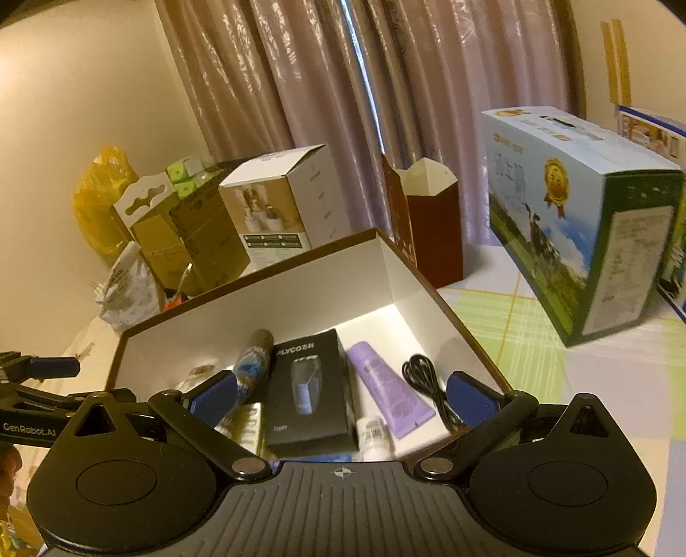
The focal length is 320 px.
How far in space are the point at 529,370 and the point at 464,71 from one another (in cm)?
106.8

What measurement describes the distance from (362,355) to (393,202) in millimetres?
196

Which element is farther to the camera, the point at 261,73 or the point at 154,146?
the point at 154,146

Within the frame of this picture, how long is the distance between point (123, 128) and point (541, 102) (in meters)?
1.90

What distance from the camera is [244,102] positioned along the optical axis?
136.5cm

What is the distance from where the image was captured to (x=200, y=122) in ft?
4.93

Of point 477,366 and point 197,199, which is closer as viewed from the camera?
point 477,366

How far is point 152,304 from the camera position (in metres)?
1.01

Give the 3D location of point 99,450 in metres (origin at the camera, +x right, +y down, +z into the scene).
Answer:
(-0.053, 0.034, 0.049)

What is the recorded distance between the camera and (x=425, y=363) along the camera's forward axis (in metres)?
0.32

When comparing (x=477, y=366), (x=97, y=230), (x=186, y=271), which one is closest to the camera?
(x=477, y=366)

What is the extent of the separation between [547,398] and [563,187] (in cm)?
20.5

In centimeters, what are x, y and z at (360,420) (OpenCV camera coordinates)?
(1.7, 11.4, 28.0)

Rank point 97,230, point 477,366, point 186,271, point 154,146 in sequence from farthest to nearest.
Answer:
point 154,146 > point 97,230 > point 186,271 > point 477,366

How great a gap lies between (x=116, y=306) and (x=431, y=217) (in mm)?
1071

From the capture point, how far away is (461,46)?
0.80 meters

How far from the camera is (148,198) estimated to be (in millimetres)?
1204

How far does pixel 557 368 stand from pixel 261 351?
1.040 ft

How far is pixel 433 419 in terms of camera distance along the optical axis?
28.6 cm

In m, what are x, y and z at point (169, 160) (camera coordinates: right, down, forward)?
(-0.978, -0.771, 1.514)

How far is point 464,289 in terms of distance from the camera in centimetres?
41.0

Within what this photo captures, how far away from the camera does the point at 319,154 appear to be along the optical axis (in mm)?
454

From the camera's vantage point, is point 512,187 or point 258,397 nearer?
point 258,397
